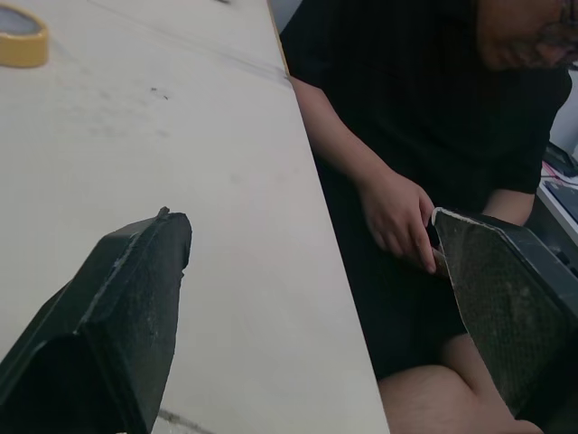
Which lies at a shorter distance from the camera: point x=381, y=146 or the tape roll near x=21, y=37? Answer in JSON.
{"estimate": "tape roll near x=21, y=37"}

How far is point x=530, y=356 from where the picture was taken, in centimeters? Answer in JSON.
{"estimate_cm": 6.3}

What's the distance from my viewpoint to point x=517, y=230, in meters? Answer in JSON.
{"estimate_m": 0.074}

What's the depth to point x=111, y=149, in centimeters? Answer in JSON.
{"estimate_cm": 22.8}

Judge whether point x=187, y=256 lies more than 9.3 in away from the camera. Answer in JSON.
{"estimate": false}

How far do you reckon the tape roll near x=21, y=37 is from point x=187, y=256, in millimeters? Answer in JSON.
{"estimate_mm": 258}

